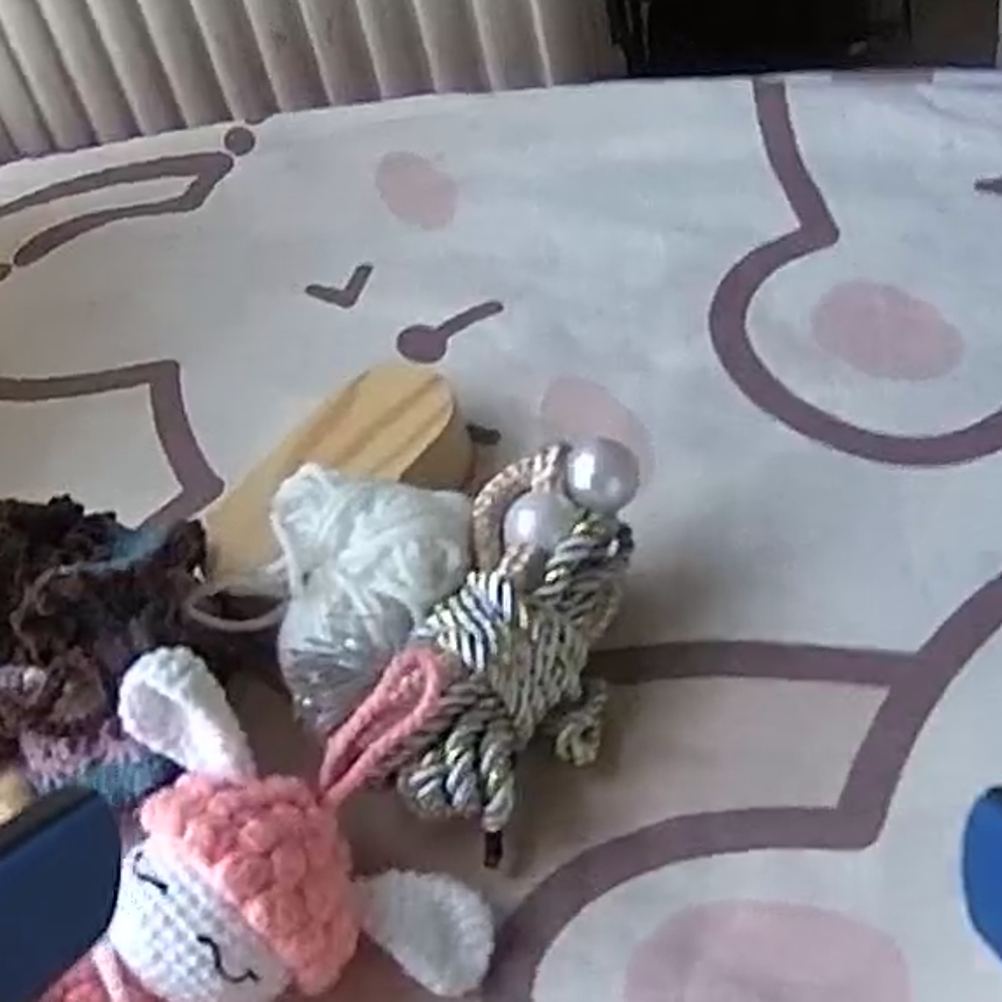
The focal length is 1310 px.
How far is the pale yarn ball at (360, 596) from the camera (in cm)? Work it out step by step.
Actual span ≈ 4.2 cm
Opposite edges: (284, 601), (452, 592)
Span in the image = √((452 − 284)² + (601 − 592)²) = 168 px
Distance from the camera = focal length × actual span / span in the image = 1310 × 4.2 / 168 = 32.8 cm
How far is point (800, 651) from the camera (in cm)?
33.0
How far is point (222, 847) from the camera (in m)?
0.26
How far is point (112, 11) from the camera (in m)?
0.54
